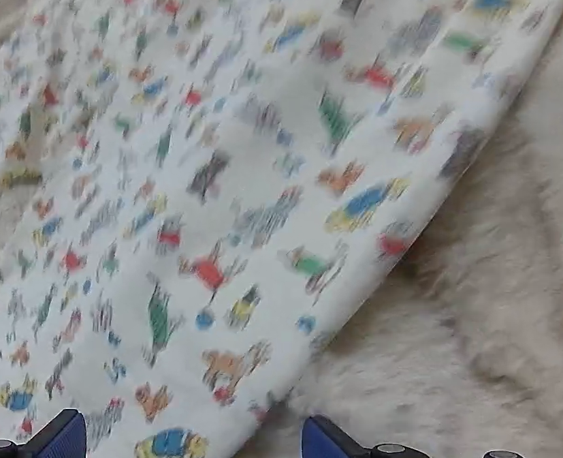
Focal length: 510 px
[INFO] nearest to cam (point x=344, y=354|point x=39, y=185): Point x=344, y=354.
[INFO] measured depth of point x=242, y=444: 16.6 centimetres.
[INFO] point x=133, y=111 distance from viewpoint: 33.0 centimetres.
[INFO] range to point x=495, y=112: 17.5 centimetres.
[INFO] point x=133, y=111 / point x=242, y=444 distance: 24.1 centimetres.
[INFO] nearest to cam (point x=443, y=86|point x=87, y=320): Point x=443, y=86.
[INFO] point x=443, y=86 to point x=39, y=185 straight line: 31.0 centimetres.
